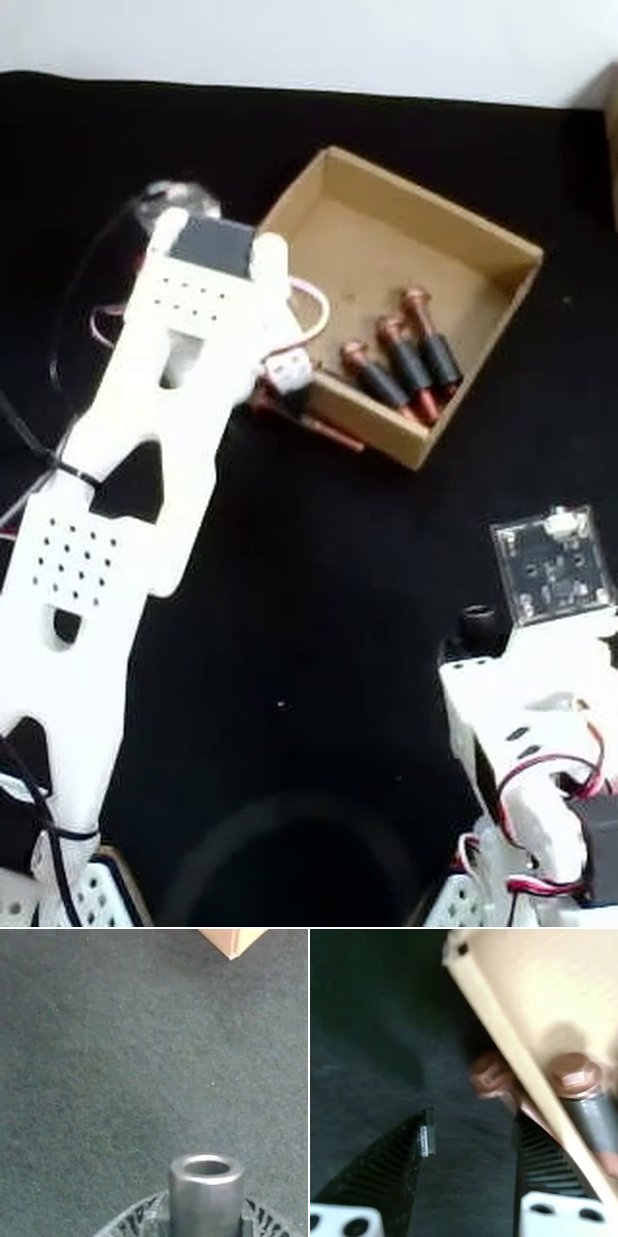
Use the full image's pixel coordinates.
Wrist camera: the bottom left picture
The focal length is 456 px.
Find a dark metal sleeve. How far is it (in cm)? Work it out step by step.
Position in the image: (204, 1227)
Opposite edges: (170, 1229), (241, 1229)
Apparent size = 241 − 170 = 71 px
Physical size ≈ 1.8 cm
Depth = focal length × physical size ÷ apparent size = 456 × 1.8 ÷ 71 = 11.6 cm
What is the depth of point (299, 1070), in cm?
20.5
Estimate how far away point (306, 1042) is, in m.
0.210
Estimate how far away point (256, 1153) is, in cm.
19.4
